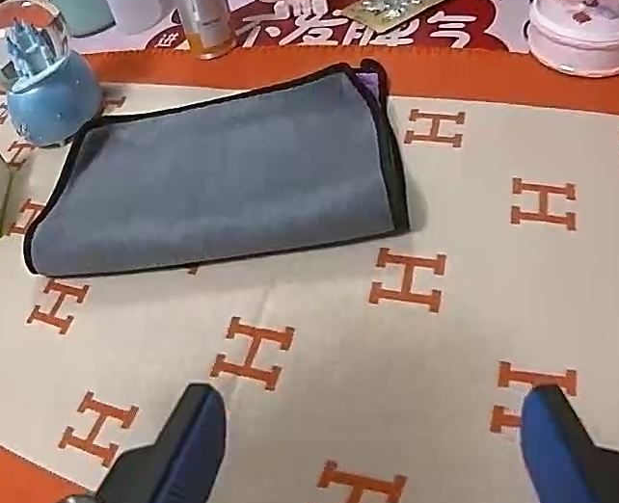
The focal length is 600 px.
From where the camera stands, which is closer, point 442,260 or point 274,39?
point 442,260

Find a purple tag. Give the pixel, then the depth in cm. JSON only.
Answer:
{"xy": [371, 81], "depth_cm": 48.9}

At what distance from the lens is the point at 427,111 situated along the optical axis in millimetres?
469

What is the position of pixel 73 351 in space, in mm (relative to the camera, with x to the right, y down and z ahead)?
(-170, 71, 395)

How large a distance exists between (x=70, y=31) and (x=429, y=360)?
650mm

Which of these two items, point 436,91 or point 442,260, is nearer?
point 442,260

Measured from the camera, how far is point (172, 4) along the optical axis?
0.711 m

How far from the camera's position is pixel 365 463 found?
30.5cm

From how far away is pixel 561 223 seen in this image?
372 millimetres

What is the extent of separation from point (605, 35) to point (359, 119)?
0.734 ft

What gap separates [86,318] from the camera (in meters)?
0.411

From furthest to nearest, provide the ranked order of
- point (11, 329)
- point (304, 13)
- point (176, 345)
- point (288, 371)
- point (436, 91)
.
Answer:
point (304, 13)
point (436, 91)
point (11, 329)
point (176, 345)
point (288, 371)

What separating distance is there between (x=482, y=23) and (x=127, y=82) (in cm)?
37.9

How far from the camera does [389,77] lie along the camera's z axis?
0.509 metres

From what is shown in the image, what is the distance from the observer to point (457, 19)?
1.816 ft

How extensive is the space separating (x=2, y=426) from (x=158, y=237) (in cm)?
18.1

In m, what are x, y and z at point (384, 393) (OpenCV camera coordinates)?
(0.042, 0.081, 0.329)

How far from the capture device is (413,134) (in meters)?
0.456
